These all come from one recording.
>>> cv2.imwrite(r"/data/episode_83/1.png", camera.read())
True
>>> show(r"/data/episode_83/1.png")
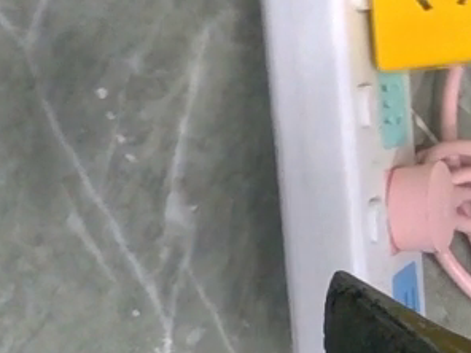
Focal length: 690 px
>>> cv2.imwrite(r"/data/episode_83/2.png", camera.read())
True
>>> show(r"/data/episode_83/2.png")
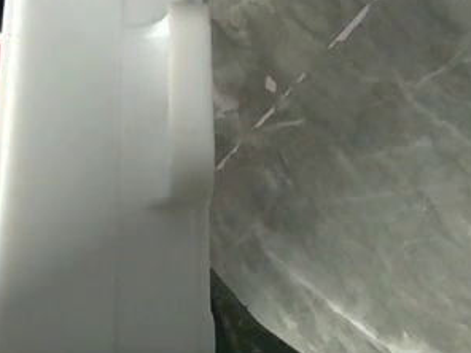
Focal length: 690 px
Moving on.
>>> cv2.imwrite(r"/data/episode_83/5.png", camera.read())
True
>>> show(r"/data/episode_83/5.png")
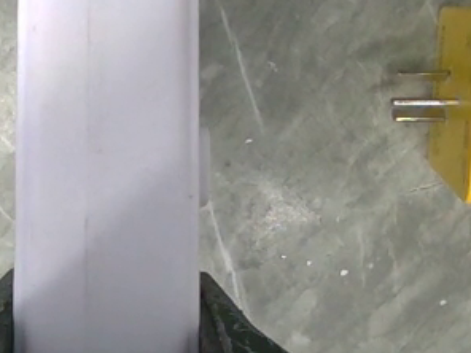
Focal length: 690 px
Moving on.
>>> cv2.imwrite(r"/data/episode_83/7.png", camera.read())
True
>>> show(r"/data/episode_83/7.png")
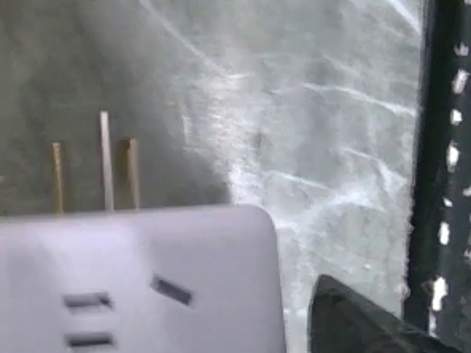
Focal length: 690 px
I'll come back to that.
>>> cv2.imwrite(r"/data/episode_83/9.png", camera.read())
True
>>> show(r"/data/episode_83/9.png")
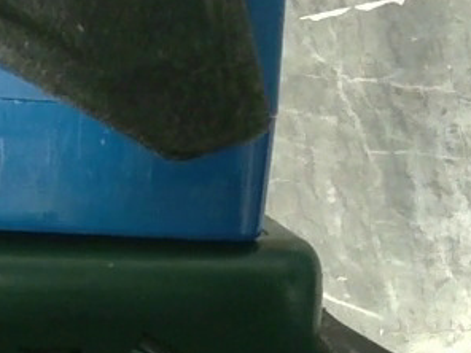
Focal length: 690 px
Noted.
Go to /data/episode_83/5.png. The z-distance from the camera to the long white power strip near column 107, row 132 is 10.7cm.
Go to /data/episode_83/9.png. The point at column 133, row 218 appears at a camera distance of 8.8cm.
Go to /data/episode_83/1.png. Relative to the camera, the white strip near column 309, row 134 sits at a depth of 25.0cm.
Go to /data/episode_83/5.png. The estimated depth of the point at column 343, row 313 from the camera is 29.4cm.
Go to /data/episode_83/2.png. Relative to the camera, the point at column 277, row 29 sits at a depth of 28.4cm.
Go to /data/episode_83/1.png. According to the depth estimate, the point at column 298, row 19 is 24.7cm from the camera.
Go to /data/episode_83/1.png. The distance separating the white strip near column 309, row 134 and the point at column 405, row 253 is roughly 6.7cm.
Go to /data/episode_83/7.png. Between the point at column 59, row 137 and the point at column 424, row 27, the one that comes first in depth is the point at column 59, row 137.
